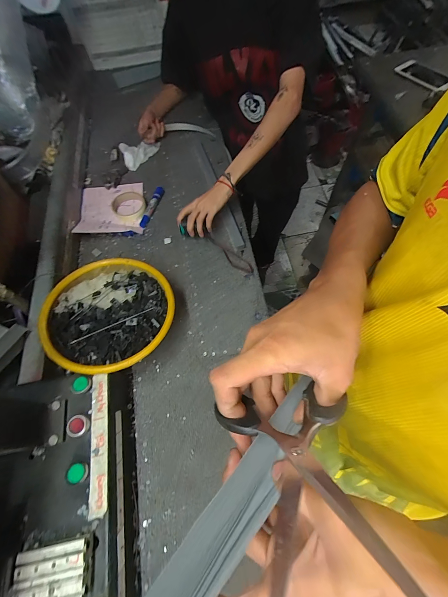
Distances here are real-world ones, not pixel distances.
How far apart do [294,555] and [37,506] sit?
0.37m

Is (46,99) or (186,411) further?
(46,99)

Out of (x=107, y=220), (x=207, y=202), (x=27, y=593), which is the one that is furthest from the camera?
(x=107, y=220)

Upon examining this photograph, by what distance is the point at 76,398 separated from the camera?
410 millimetres

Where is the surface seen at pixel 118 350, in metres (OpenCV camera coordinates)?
(-0.179, 0.088, 0.445)

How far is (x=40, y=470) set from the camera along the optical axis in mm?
374

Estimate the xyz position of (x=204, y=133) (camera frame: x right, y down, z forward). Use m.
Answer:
(-0.060, -0.497, 0.790)

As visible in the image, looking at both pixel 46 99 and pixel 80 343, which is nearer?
pixel 80 343

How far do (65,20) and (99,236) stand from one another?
595 mm

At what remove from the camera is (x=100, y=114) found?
887 millimetres

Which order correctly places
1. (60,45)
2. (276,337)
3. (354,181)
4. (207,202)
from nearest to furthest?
(276,337) → (207,202) → (60,45) → (354,181)

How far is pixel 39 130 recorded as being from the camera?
1.956ft

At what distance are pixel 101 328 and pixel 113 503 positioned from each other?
0.26 meters

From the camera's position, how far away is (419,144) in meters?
0.27

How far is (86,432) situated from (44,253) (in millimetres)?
357

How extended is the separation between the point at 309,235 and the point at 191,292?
4.754 ft

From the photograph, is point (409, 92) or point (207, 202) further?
point (409, 92)

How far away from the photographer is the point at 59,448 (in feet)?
1.26

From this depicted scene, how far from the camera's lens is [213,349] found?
1.741 feet

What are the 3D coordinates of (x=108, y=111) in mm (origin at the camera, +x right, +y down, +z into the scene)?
(-393, -634, 893)

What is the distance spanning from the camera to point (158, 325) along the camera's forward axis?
0.49 meters

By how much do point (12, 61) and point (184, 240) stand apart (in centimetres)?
47.1

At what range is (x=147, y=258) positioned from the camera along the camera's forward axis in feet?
2.02
